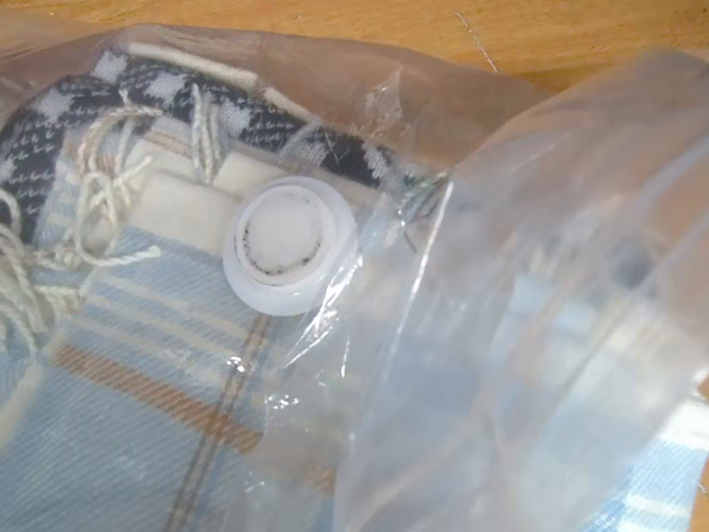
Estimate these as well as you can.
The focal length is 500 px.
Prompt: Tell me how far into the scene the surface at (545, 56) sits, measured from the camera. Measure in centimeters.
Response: Depth: 34.3 centimeters.

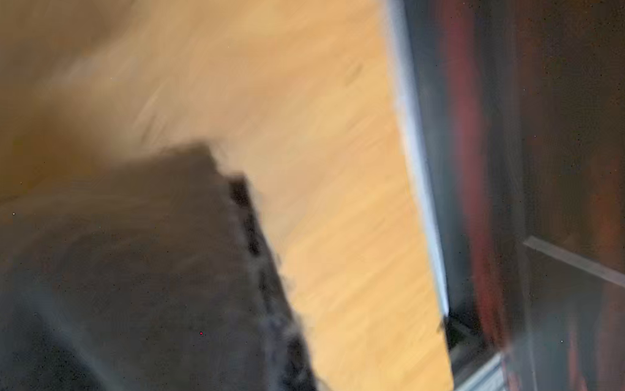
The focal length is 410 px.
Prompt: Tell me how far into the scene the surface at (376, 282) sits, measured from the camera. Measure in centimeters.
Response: Depth: 31.0 centimeters.

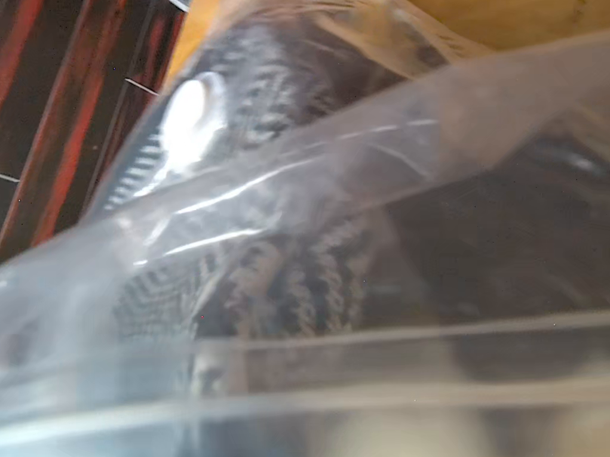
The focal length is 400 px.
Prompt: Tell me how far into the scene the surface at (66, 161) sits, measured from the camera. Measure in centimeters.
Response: Depth: 62.8 centimeters.

